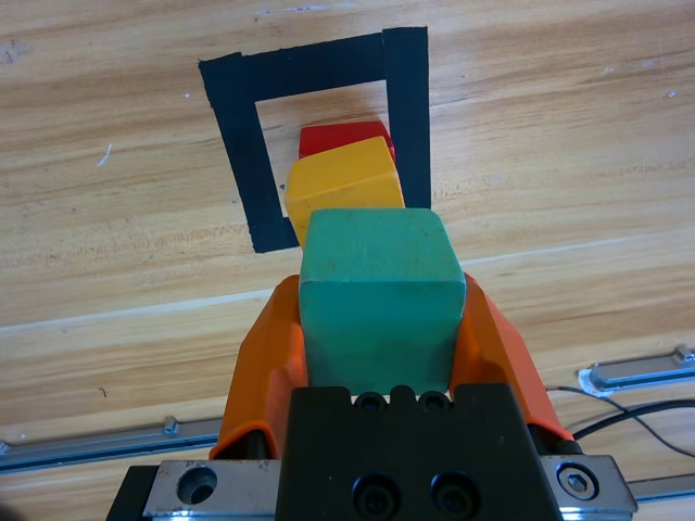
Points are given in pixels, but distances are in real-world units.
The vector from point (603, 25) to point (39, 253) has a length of 12.2 inches.
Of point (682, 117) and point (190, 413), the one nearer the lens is point (682, 117).
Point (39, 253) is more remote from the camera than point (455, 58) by 1.7 inches.
